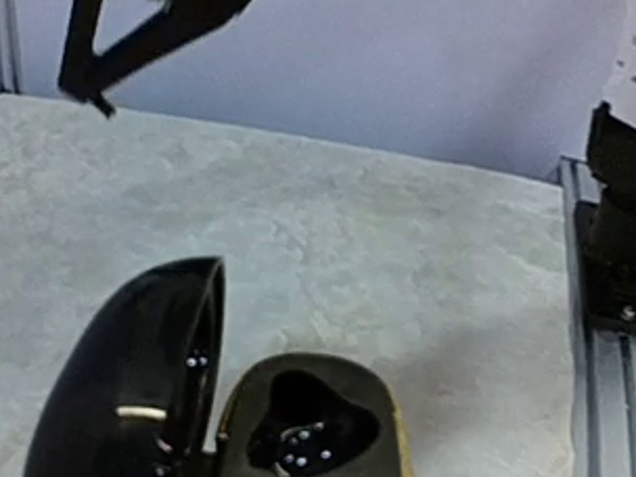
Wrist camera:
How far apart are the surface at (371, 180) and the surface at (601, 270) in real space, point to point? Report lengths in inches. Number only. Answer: 9.7
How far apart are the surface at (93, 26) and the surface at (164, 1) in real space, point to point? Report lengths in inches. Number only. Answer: 1.2
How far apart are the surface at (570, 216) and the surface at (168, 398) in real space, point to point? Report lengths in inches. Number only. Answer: 26.0
